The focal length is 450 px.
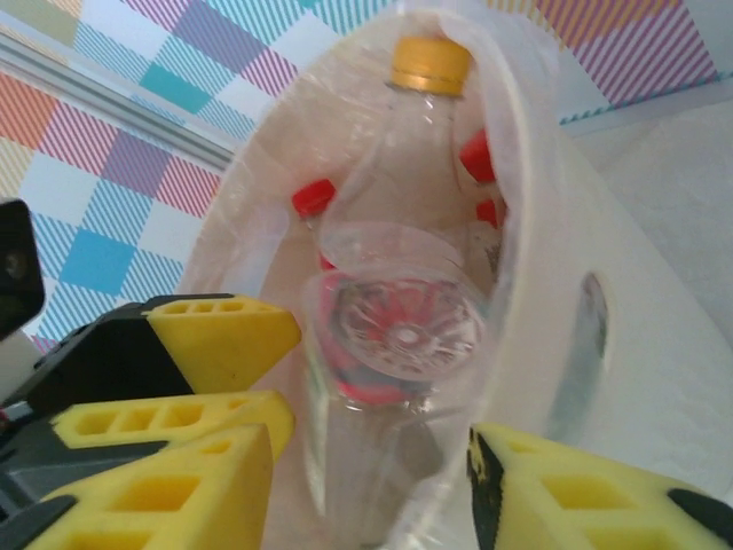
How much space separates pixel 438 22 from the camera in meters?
0.167

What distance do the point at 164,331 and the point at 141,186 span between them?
0.653 m

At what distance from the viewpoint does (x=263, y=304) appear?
20.0cm

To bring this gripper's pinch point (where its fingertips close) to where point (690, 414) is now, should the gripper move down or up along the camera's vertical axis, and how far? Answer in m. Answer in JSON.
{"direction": "down", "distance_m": 0.028}

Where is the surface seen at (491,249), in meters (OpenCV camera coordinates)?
(0.070, -0.015, 0.242)

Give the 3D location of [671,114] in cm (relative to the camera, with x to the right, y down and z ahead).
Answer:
(27.4, -14.4, 39.3)

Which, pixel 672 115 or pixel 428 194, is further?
pixel 672 115

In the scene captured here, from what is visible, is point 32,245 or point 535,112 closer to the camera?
point 535,112

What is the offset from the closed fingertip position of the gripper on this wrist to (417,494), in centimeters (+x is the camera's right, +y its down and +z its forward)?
(1.1, 1.5, 1.0)

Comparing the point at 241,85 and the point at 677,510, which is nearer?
the point at 677,510

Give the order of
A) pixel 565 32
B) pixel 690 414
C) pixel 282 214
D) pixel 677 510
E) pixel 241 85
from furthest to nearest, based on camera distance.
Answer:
1. pixel 241 85
2. pixel 565 32
3. pixel 282 214
4. pixel 690 414
5. pixel 677 510

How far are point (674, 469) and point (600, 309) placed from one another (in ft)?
0.394

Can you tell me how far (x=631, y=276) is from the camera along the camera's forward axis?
0.508ft

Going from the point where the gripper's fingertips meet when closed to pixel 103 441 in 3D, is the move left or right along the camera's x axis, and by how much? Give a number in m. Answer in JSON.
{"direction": "left", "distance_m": 0.069}

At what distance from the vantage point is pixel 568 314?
112mm

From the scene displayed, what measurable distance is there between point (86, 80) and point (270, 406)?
74.6cm

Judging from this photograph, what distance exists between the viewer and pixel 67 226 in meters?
0.685

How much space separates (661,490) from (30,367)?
0.638ft

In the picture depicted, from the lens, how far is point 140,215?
0.750 metres

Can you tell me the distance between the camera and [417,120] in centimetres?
18.5

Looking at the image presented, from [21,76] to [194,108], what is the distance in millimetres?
242

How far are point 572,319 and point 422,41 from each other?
11.9 cm

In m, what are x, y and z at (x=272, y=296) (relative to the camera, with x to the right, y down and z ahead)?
(-0.063, 0.014, 0.316)

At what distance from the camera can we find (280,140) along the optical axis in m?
0.282

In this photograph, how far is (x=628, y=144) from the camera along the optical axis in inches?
16.12

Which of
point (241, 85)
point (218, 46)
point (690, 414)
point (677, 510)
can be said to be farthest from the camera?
point (241, 85)

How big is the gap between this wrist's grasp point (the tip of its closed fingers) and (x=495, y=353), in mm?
34
